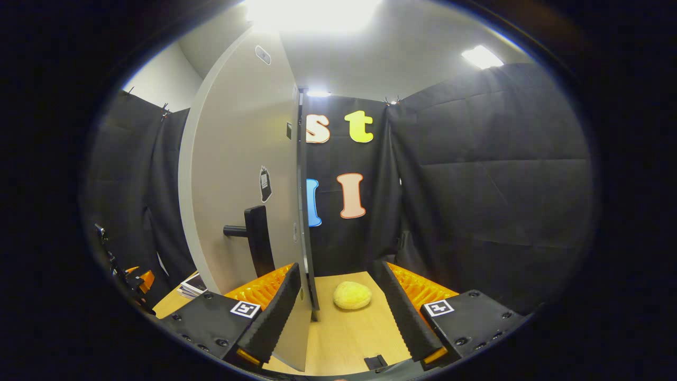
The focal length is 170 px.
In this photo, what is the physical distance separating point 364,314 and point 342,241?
0.533 meters

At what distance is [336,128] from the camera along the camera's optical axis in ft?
3.270

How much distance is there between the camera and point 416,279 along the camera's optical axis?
10.3 cm

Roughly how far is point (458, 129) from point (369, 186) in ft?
2.116

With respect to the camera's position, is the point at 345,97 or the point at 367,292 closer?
the point at 367,292

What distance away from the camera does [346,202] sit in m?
0.996

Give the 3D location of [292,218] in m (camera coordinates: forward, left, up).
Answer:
(0.355, 0.102, -0.060)

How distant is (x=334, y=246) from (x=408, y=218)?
48.0 cm

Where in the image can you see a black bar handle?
(256, 241)

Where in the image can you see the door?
(238, 174)

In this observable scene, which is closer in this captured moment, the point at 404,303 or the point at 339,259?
the point at 404,303

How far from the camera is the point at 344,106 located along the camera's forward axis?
1020 mm

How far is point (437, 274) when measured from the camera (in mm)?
665

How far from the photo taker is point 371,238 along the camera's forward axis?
101.7 centimetres

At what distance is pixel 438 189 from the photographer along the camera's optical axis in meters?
0.720

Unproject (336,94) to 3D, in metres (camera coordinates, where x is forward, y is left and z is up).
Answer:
(1.022, 0.023, 0.811)

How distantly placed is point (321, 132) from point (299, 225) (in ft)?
2.491

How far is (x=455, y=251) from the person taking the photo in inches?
23.72

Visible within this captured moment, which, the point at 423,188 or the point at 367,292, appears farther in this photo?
the point at 423,188
